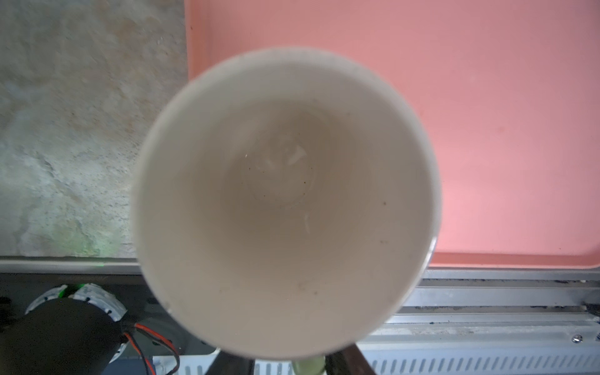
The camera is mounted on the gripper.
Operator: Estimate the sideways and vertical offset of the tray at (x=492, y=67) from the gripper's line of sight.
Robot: I'd say 5.7 in right and 3.9 in up.
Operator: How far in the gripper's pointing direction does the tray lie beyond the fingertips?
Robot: Around 4.3 in forward.
